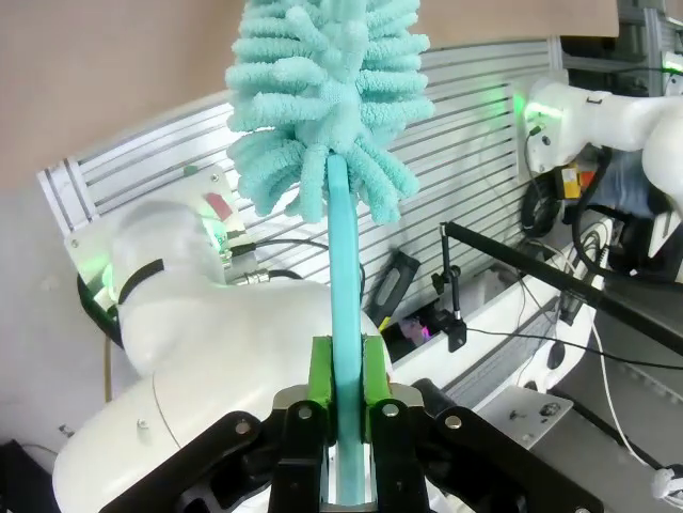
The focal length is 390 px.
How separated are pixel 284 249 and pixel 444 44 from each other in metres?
0.373

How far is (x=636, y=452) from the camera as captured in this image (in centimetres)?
181.4

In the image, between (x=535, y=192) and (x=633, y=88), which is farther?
(x=633, y=88)

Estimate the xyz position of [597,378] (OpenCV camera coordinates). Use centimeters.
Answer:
(187.9, 86.0, 234.9)

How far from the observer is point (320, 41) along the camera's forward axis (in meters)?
0.105

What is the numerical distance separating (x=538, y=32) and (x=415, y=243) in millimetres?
444

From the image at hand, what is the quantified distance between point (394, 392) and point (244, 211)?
18.02 inches

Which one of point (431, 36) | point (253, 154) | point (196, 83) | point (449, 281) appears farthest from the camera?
point (449, 281)

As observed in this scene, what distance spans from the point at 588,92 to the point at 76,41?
2.706ft

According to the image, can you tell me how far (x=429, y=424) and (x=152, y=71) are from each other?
1.153ft

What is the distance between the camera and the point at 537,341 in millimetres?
911

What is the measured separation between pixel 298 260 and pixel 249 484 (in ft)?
1.704

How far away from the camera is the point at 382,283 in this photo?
706mm

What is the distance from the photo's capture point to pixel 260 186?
4.86 inches

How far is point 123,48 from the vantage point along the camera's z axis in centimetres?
27.0

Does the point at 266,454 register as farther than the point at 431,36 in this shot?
No

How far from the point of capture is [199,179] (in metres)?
0.483

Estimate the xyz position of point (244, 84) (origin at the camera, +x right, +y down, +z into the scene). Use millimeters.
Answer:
(-31, -55, 110)

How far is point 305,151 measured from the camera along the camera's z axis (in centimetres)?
11.6

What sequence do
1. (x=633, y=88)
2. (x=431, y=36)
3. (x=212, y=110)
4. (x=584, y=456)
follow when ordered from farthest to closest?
(x=584, y=456)
(x=633, y=88)
(x=212, y=110)
(x=431, y=36)

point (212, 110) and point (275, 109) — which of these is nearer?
point (275, 109)

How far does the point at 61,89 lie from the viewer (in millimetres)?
255

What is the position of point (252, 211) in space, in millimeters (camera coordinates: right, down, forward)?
(-130, -73, 542)
